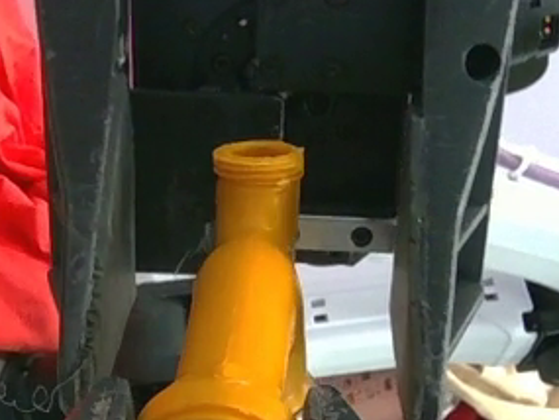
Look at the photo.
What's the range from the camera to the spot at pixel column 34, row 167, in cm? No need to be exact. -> Estimated at 59 centimetres.
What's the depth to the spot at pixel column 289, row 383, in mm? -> Its depth is about 139 millimetres.
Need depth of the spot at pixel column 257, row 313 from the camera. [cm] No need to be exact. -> 14 centimetres from the camera.
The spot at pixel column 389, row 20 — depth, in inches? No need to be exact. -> Roughly 8 inches.
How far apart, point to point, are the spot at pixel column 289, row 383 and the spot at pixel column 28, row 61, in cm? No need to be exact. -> Just about 54 centimetres.
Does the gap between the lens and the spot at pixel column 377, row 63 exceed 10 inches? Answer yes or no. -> no
